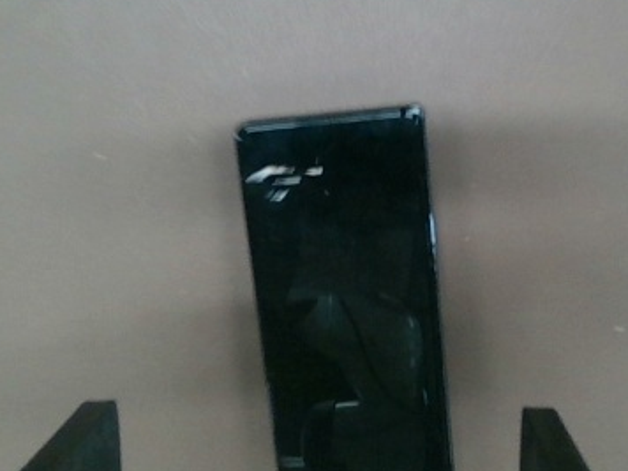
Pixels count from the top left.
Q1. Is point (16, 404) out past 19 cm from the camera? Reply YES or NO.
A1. YES

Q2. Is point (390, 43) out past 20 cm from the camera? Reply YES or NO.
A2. YES

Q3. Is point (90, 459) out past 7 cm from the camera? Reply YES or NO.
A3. YES

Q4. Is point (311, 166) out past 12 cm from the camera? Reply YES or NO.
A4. YES

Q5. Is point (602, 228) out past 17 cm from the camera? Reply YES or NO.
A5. YES

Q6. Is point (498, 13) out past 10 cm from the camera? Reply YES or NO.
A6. YES

